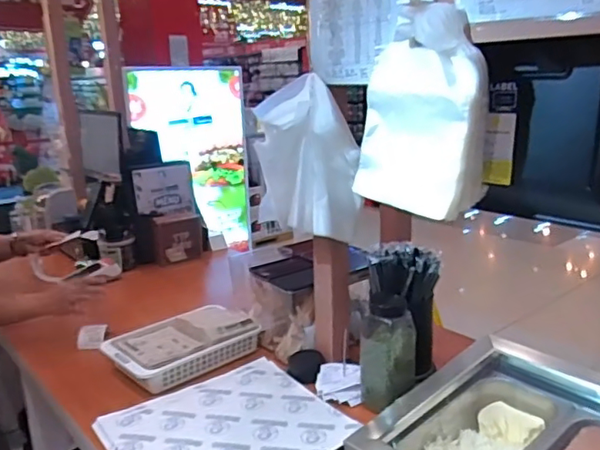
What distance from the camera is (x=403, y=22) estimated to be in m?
0.800

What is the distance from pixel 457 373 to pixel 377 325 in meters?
0.174

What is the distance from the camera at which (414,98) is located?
0.803 m

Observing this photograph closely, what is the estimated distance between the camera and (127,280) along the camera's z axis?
1.773m

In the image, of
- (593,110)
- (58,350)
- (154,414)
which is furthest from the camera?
(58,350)

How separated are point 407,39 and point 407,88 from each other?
0.224 feet

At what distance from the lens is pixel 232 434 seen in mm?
961

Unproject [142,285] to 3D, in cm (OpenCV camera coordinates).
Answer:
(-48.6, 18.6, 174.2)

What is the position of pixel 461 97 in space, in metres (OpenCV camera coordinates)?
(0.215, -0.169, 0.752)

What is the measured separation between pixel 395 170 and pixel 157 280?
1.134 metres

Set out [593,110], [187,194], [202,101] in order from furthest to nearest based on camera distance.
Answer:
[202,101]
[187,194]
[593,110]

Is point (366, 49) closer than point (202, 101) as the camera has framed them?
Yes

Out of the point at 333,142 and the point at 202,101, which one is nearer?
the point at 333,142

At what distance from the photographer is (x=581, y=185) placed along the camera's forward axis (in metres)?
0.747

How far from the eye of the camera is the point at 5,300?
52.55 inches

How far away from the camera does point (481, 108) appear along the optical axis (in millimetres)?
762

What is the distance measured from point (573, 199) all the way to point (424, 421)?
485 mm

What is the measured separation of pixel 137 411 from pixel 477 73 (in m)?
0.808

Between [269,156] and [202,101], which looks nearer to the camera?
[269,156]

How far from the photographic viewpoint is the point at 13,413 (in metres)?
1.726

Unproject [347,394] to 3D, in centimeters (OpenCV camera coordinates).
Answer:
(8.9, 31.6, 105.8)

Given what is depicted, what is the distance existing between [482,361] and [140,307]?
934 millimetres

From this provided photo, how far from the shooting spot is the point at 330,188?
101.4 cm
